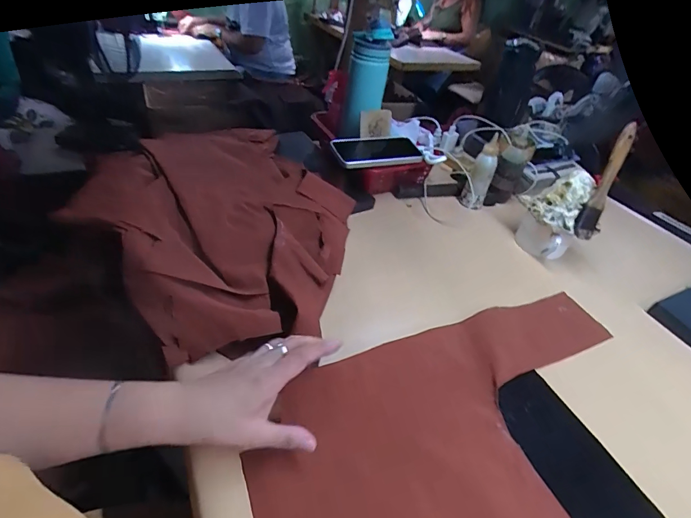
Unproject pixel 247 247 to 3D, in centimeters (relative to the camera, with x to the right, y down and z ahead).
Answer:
(-13.1, -1.5, 51.6)

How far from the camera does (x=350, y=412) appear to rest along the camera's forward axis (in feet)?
1.27

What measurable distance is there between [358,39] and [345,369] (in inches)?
21.96

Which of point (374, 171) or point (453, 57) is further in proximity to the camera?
point (453, 57)

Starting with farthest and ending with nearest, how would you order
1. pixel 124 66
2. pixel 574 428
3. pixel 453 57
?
pixel 453 57, pixel 124 66, pixel 574 428

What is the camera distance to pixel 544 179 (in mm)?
746

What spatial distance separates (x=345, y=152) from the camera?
2.371 feet

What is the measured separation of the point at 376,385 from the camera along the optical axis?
0.40 metres

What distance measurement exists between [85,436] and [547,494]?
1.371 feet

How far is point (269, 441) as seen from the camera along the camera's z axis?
13.78 inches

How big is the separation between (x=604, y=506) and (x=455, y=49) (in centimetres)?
197.2

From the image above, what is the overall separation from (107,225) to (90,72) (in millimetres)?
907

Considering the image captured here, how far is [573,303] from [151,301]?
567mm

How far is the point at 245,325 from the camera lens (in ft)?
1.43

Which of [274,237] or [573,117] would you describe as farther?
[573,117]

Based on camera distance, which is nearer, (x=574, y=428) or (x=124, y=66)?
(x=574, y=428)

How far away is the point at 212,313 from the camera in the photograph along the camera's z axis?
0.43 m

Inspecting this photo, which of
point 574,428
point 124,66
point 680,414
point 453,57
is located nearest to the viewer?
point 574,428

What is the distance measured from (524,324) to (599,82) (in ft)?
2.44

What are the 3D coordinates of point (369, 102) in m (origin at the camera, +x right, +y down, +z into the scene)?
(0.046, -0.292, 0.723)

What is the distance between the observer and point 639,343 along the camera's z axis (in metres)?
0.56

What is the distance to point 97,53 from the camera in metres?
1.05

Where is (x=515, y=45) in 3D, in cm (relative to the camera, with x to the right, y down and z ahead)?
(33.6, -42.1, 76.5)
